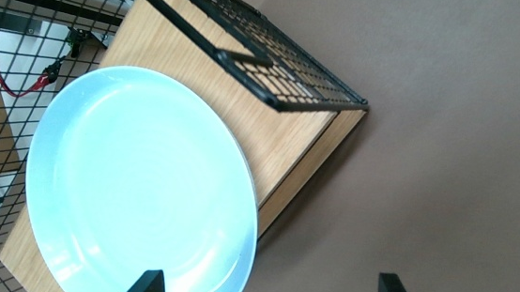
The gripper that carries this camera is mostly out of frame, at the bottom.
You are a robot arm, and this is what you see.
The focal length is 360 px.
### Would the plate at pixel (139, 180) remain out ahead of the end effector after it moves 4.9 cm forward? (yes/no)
Yes.

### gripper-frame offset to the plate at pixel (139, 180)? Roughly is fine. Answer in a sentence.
In the gripper's own frame, the offset from the fingertips to the plate at pixel (139, 180) is 4 in to the left, 1 in up and 4 in forward.

